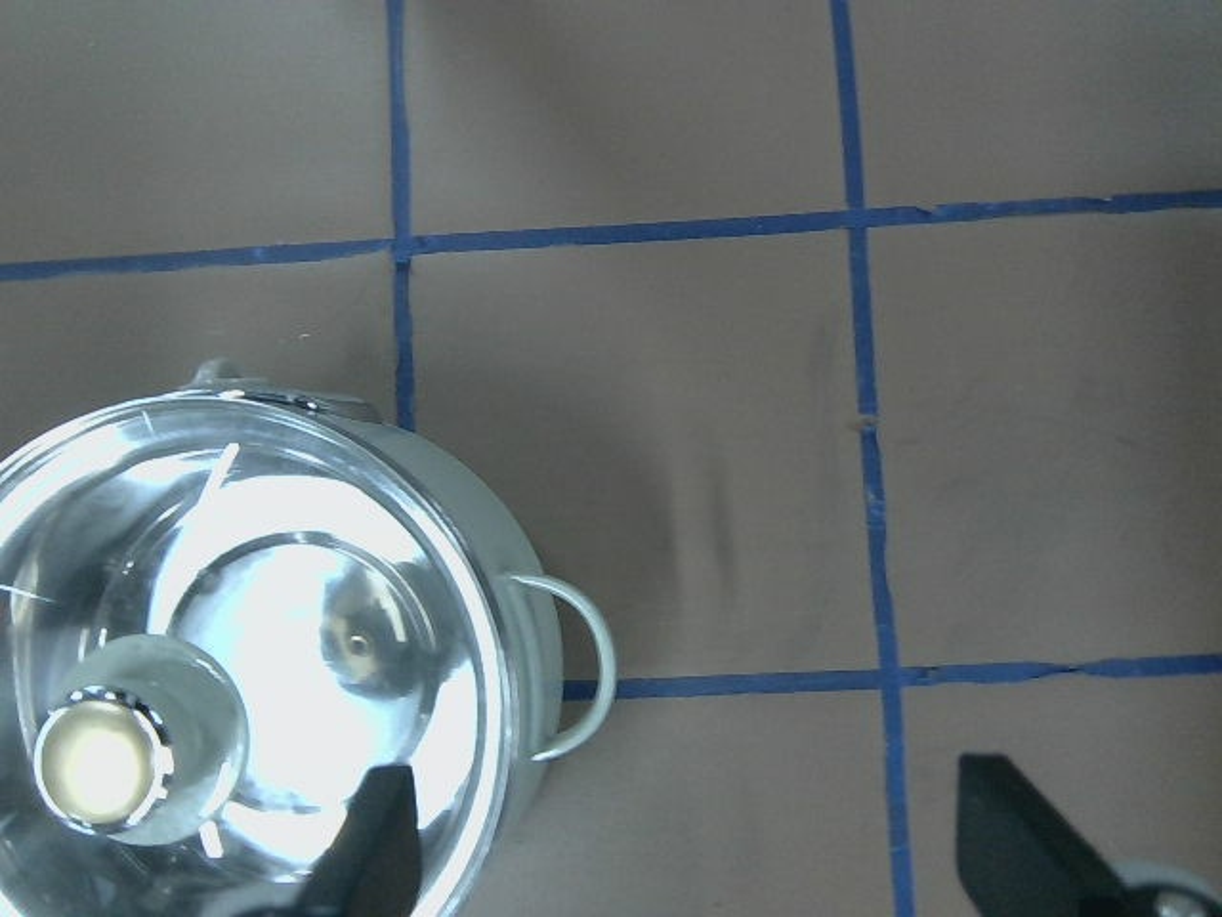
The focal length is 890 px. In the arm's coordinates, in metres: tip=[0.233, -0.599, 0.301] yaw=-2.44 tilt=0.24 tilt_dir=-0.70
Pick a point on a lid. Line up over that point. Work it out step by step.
Lid: pixel (231, 526)
Going straight down, the gripper lands at: (666, 643)
Gap right in the image ≈ -0.200 m
Gap up in the image ≈ 0.061 m
Image right, in the arm's axes = (cos(yaw), sin(yaw)) = (cos(-2.44), sin(-2.44)) = (-0.764, -0.645)
Image up, in the arm's axes = (-sin(yaw), cos(yaw)) = (0.645, -0.764)
Move = gap right × image right + gap up × image up = -0.200 × (-0.764, -0.645) + 0.061 × (0.645, -0.764) = (0.192, 0.082) m
Target = tip + move = (0.233, -0.599) + (0.192, 0.082) = (0.425, -0.517) m
Length of the move = √(0.192² + 0.082²) = 0.209 m
Lined up already (within 0.02 m)? 0.209 ≥ 0.02, so no
